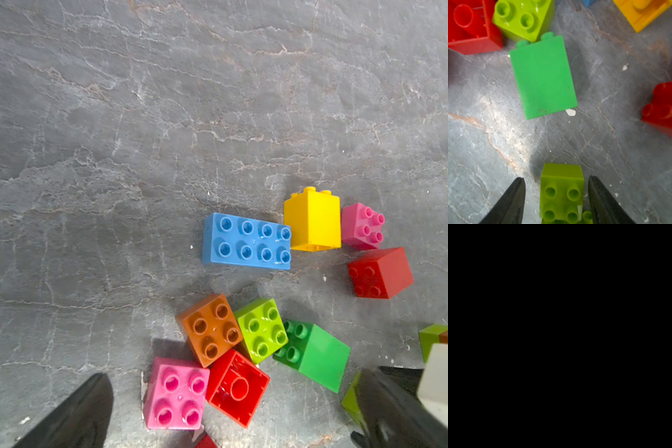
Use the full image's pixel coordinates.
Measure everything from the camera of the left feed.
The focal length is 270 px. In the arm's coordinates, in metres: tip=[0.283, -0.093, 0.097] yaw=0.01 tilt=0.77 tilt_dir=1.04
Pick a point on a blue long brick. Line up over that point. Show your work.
Blue long brick: at (247, 241)
Where the gripper would land: (169, 341)
Gap right in the picture: about 0.047 m
Gap up in the picture: about 0.062 m
Picture right, in the arm's axes = (cos(yaw), sin(yaw)) = (cos(0.01), sin(0.01)) = (1.000, 0.010)
Picture up, in the arm's axes = (-sin(yaw), cos(yaw)) = (-0.010, 1.000)
Move = gap right * picture right + gap up * picture up = 0.047 * (1.000, 0.010) + 0.062 * (-0.010, 1.000) = (0.046, 0.062) m
New position = tip + move = (0.283, -0.093) + (0.046, 0.062) = (0.329, -0.031) m
Distance to move = sqrt(0.046^2 + 0.062^2) = 0.077 m
Lined up before the move (within 0.02 m)? 0.077 >= 0.02, so no
